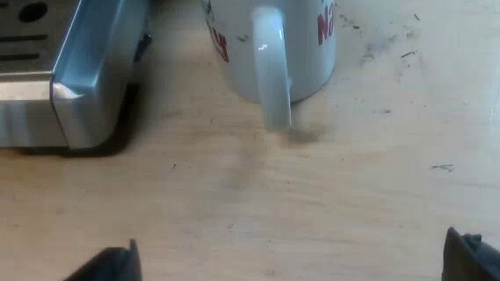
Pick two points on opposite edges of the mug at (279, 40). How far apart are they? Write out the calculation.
True size ≈ 7.8 cm
Endpoints: (212, 40), (335, 40)
Apparent size = 335 - 212 = 123 px
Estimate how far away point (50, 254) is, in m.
0.31
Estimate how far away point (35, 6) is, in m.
0.35
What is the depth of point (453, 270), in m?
0.11
